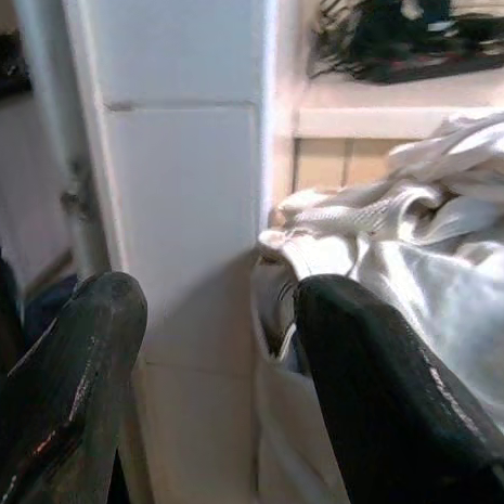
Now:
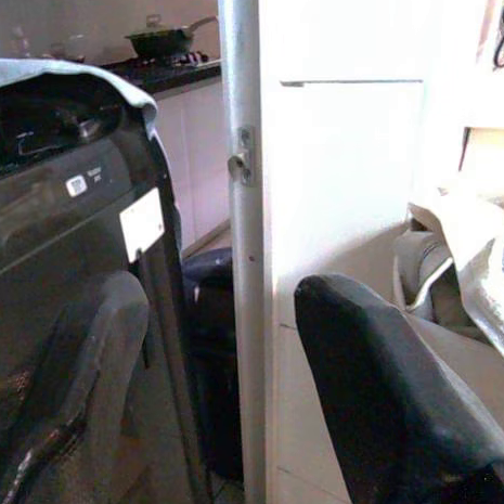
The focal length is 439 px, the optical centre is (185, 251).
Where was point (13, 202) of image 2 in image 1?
out of view
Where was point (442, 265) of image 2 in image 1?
hidden
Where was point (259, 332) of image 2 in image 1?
[125, 376]
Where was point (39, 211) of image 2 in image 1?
out of view
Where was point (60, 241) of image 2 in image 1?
out of view
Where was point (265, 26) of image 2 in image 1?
[77, 42]
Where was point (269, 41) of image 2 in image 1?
[85, 59]
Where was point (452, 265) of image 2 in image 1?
hidden
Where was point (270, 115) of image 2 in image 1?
[99, 143]
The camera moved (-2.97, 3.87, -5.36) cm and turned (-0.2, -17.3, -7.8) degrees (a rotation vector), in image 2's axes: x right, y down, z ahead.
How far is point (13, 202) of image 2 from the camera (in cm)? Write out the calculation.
Same point in image 1: out of view, so can't triangulate
Depth ≈ 30.2 cm
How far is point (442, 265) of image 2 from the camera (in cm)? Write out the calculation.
Same point in image 1: hidden, so can't triangulate
Depth ≈ 27.4 cm
